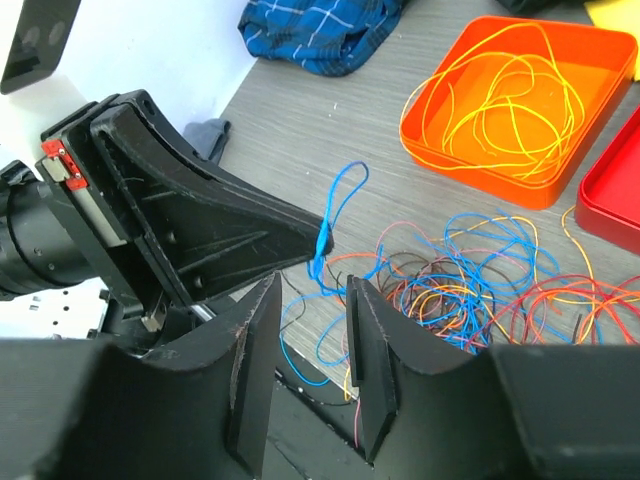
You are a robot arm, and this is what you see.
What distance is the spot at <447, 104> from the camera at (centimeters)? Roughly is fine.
51 cm.
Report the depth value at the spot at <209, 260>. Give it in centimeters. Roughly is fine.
19 cm.
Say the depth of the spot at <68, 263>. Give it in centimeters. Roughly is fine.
18 cm.
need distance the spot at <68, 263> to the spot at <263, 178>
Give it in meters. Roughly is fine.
0.46 m.
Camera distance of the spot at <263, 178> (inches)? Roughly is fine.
25 in.
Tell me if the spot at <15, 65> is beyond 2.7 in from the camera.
Yes.
